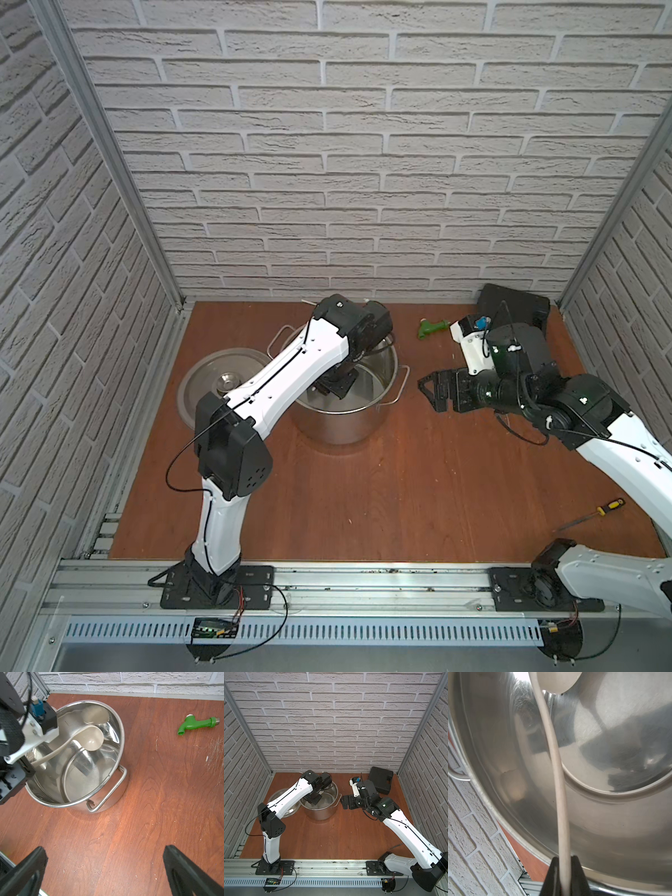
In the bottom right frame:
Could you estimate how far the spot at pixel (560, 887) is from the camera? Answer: Depth: 0.068 meters.
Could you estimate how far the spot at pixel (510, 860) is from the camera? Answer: Depth: 0.547 meters.
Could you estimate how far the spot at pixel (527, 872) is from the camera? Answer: Depth: 0.500 meters.
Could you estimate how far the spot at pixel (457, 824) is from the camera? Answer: Depth: 0.444 meters.
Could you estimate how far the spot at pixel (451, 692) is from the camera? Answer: Depth: 0.118 meters.
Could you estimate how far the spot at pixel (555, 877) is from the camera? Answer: Depth: 0.071 meters.
